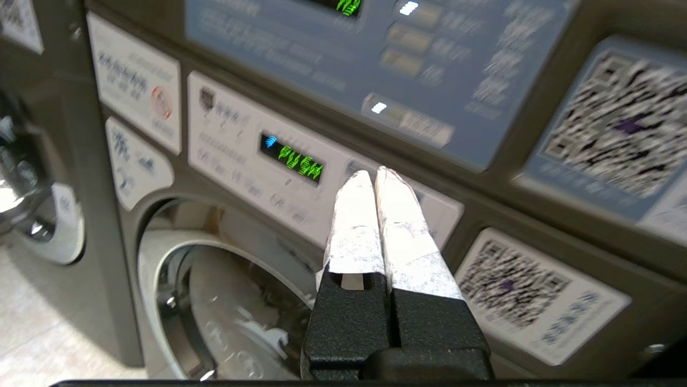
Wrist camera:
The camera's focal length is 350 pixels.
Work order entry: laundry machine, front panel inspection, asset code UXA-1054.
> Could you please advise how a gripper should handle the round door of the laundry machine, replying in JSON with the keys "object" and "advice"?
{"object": "round door of the laundry machine", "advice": "Hold it gently by the rim and swing it slowly on its hinge, without forcing it."}
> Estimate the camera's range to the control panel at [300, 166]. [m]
0.312 m
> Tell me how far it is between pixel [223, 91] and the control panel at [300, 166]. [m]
0.103 m
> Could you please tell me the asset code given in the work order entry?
The asset code in the work order entry is UXA-1054.
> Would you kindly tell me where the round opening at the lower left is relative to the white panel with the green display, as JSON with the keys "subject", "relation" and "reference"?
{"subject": "round opening", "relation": "under", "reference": "white panel with the green display"}
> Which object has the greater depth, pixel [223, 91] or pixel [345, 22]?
Pixel [223, 91]
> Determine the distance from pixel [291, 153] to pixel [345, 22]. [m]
0.121 m
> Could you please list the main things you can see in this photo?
I can see front-loading laundry machines, control panels with lit green displays, printed labels, QR code stickers and a gripper with white-tipped fingers.
